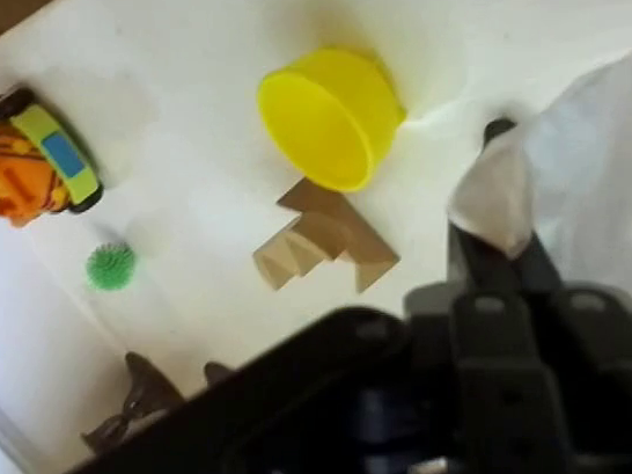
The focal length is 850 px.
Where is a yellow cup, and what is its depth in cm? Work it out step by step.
Pixel: (329, 104)
Opposite edges: (302, 56), (368, 181)
Span in the image = sqrt((368 - 302)**2 + (181 - 56)**2) = 141 px
Real span ~ 5.7 cm
Depth = focal length * real span / span in the image = 850 * 5.7 / 141 = 34.4 cm
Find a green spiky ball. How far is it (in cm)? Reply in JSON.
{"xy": [112, 261], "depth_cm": 68.2}
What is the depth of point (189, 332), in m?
0.75
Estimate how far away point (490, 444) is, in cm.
9.0
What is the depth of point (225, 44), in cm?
41.3
